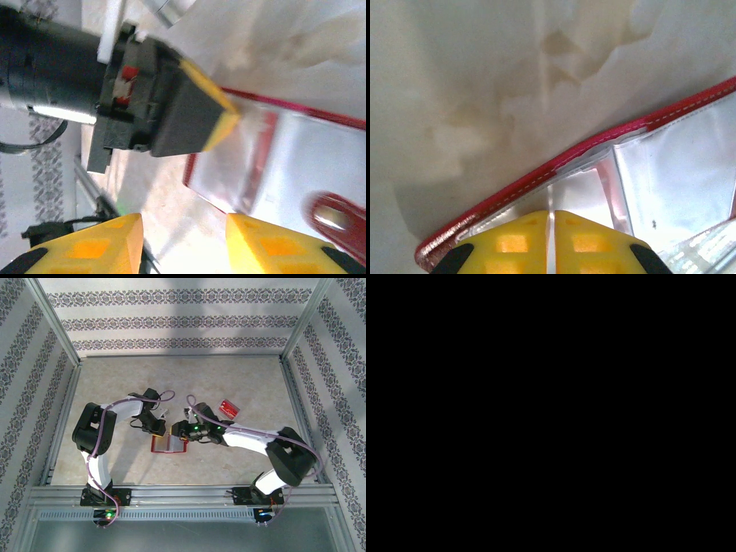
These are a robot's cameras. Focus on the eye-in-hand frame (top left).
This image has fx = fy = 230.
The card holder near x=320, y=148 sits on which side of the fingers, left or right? Right
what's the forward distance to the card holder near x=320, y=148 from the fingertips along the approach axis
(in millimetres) 52 mm
